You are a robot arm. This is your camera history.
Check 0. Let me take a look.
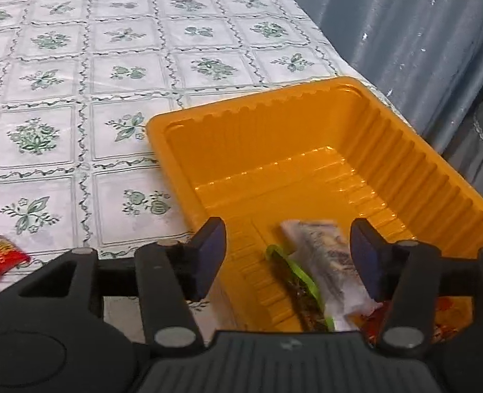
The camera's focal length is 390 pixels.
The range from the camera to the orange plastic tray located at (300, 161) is 37.0 centimeters.
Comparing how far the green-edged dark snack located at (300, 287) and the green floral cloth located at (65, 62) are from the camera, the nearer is the green-edged dark snack.
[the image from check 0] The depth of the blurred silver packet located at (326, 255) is 27.1 centimeters.
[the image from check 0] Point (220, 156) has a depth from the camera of 32.7 centimeters.
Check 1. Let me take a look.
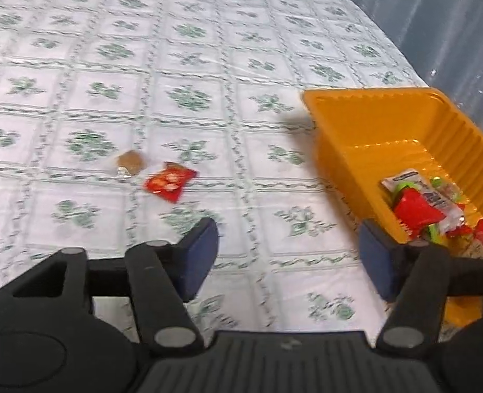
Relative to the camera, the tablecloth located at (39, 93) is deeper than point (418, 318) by 33.4 centimeters.
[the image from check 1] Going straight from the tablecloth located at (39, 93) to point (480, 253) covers 48.8 centimeters.
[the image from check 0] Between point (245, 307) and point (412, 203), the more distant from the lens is point (412, 203).
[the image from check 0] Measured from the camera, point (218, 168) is 33.3 centimeters away.
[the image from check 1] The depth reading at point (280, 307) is 29.4 centimeters.
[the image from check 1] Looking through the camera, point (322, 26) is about 66.3 centimeters away.
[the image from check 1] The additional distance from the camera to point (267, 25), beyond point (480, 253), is 31.7 centimeters.
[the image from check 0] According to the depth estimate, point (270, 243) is 30.8 centimeters from the camera.
